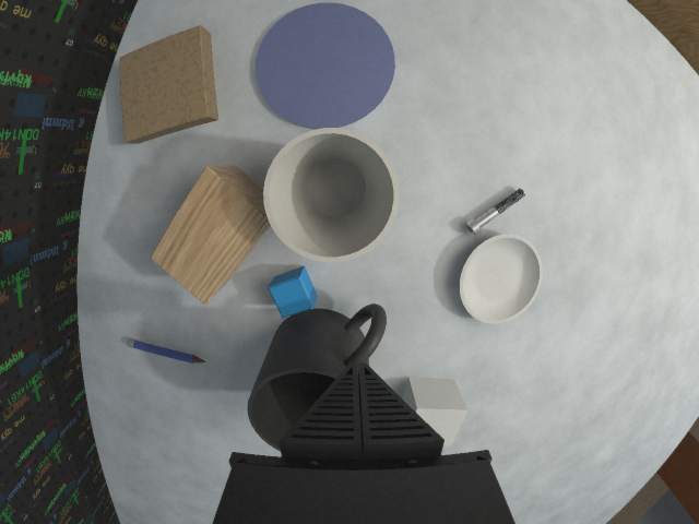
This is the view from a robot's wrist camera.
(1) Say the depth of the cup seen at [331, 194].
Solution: 242 millimetres.
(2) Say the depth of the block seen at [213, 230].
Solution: 194 millimetres.
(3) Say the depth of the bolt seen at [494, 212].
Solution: 240 millimetres.
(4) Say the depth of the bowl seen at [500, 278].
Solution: 261 millimetres.
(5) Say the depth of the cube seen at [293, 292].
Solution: 239 millimetres.
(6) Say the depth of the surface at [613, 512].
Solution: 428 millimetres.
